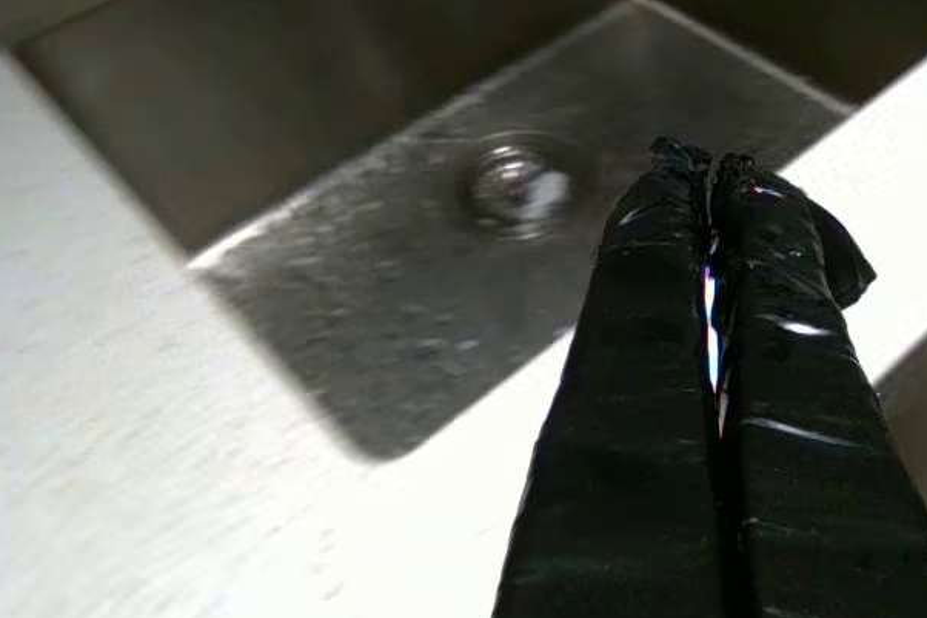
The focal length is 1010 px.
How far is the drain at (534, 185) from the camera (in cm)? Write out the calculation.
Actual size: about 9.1 cm
Opposite edges: (459, 185), (579, 185)
Size in pixels = 579 - 459 = 120 px
Distance from the camera = focal length * actual size / size in pixels = 1010 * 9.1 / 120 = 76.6 cm
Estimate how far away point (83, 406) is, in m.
0.386
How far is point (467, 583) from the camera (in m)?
0.325
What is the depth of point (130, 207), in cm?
45.5
